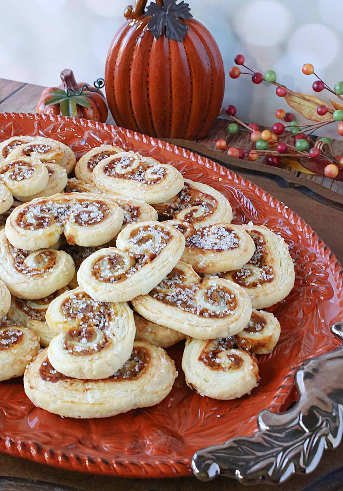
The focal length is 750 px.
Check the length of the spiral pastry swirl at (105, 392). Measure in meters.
0.087 meters.
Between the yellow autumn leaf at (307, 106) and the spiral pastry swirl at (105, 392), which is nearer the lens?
Looks like the spiral pastry swirl.
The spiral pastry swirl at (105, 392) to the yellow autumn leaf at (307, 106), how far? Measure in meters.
roughly 0.347 meters
